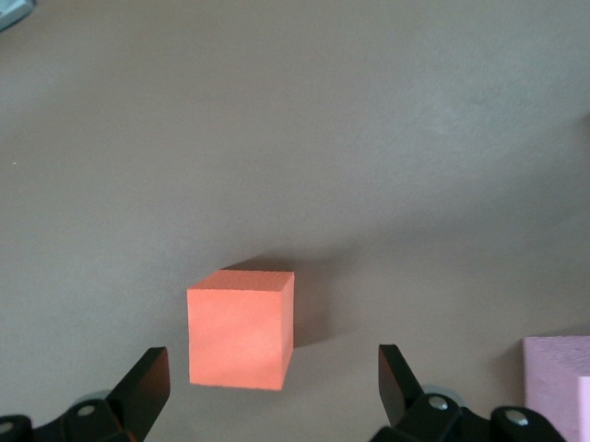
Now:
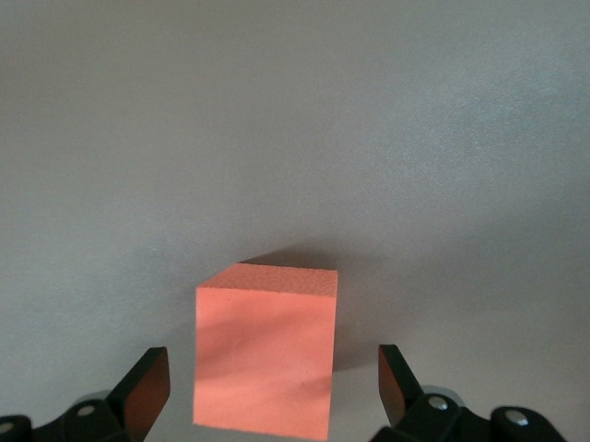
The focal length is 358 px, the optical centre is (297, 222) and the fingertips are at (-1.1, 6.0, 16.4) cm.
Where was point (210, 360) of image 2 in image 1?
[199, 342]
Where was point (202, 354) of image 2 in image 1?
[193, 339]
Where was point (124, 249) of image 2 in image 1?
[135, 262]
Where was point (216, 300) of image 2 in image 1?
[201, 298]
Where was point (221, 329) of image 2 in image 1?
[204, 317]
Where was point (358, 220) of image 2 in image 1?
[308, 233]
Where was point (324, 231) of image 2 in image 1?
[282, 243]
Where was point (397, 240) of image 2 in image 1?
[341, 245]
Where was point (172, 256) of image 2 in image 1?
[171, 266]
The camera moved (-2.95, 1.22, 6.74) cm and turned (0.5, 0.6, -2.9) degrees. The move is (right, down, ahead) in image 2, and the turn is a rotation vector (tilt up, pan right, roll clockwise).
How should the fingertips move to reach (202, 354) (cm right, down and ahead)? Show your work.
Match in image 1: (193, 339)
Lens distortion: small
With the camera's turn undone = (193, 339) rotated by (-0.5, -0.6, 2.9) degrees = (183, 337)
Parallax in x = 183 - 202 = -19 px
Pixels from centre = 183 - 297 = -114 px
Depth = (focal length * move right - pixels from centre * move ahead) / parallax = (358 * (-2.95) - (-114) * 6.74) / (-19) = (-1056.1 - (-768.36)) / (-19) = -287.74 / (-19) = 15.1 cm
Right of the camera = (x - centre x) * depth / focal length = (202 - 297) * 15.1 / 358 = -4.0 cm
Down from the camera = (y - centre y) * depth / focal length = (354 - 222) * 15.1 / 358 = 5.6 cm
From the fingertips = (right, down, depth) - fingertips = (-4.0, 5.6, 15.1) - (-1.1, 6.0, 16.4) = (-2.9, -0.4, -1.3) cm
Is that point where the fingertips would close? maybe
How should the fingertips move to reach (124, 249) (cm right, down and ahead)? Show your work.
Match in image 1: (135, 262)
Lens distortion: small
With the camera's turn undone = (135, 262) rotated by (-0.5, -0.6, 2.9) degrees = (128, 257)
Parallax in y = 257 - 249 = 8 px, too small to triangulate
Estimated depth: about 21.8 cm
Right of the camera = (x - centre x) * depth / focal length = (124 - 297) * 21.8 / 358 = -10.5 cm
Down from the camera = (y - centre y) * depth / focal length = (249 - 222) * 21.8 / 358 = 1.6 cm
From the fingertips = (right, down, depth) - fingertips = (-10.5, 1.6, 21.8) - (-1.1, 6.0, 16.4) = (-9.4, -4.4, 5.4) cm
Is that point where the fingertips would close? no
